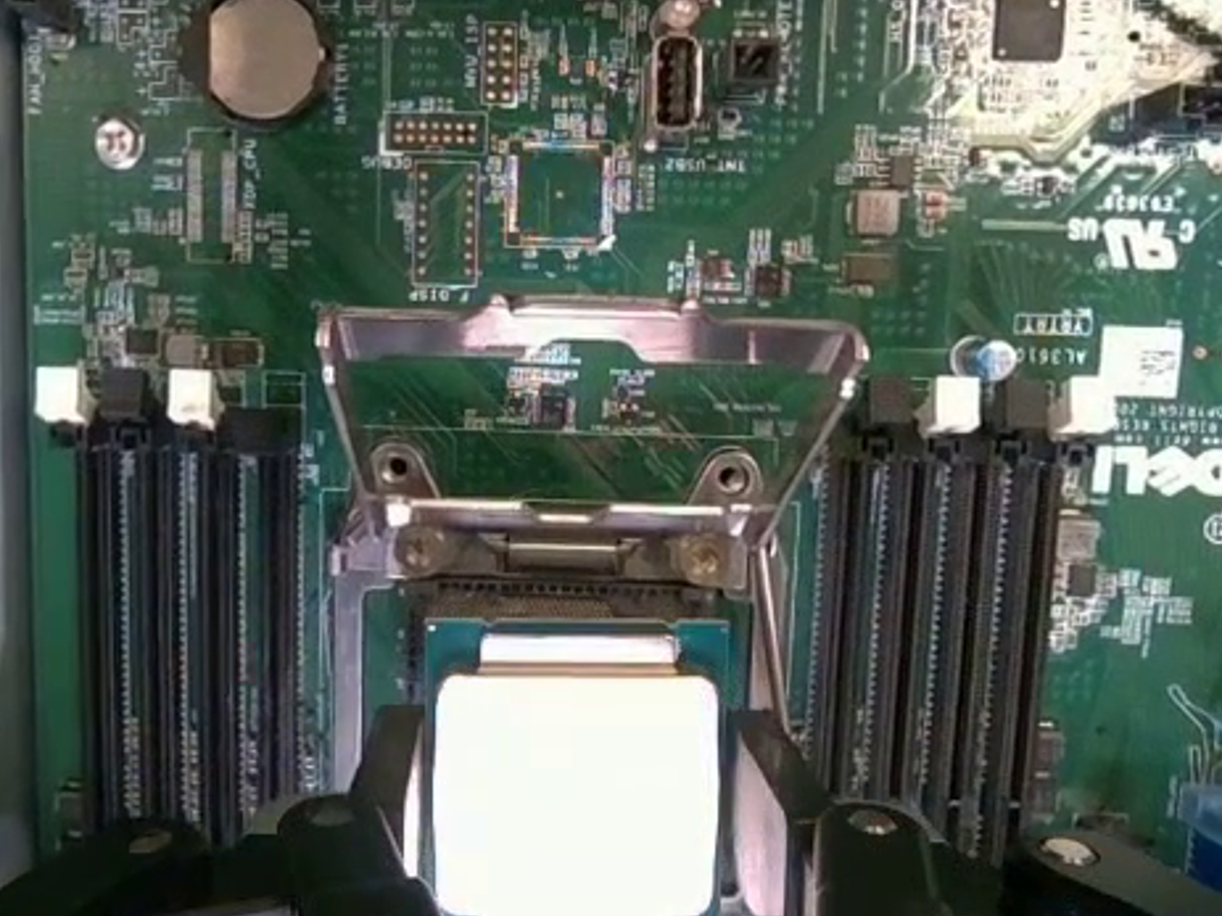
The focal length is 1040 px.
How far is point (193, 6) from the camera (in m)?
0.166
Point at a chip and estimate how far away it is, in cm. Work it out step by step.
Pixel: (1025, 14)
Edges: (993, 26), (1064, 26)
Apparent size = 1064 - 993 = 71 px
Actual size ≈ 1.1 cm
Depth = focal length · actual size / apparent size = 1040 · 1.1 / 71 = 16.1 cm
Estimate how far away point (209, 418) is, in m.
0.156
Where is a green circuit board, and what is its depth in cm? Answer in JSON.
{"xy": [943, 178], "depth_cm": 16.6}
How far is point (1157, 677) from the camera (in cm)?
17.4
